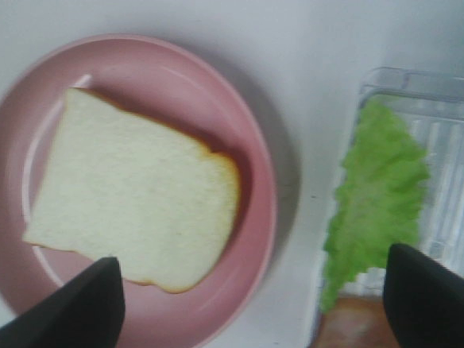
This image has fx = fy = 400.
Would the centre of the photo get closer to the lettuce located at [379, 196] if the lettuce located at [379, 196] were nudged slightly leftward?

yes

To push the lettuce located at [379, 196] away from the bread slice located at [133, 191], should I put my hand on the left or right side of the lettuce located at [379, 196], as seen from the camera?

left

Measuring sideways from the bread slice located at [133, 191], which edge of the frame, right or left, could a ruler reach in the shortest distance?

left

